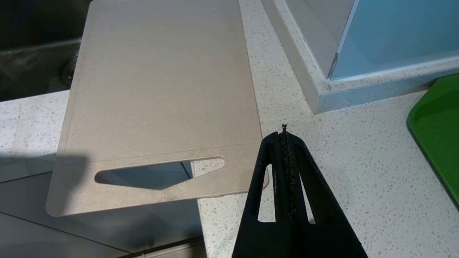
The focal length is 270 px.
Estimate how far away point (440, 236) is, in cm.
29.4
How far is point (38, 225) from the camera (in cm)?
54.6
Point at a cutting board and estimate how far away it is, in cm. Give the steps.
Pixel: (162, 108)
Opposite edges: (67, 108), (256, 108)
Apparent size = 256 - 67 = 189 px
Actual size ~ 25.2 cm
Depth = focal length * actual size / apparent size = 270 * 25.2 / 189 = 36.0 cm
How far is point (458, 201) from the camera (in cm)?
30.3
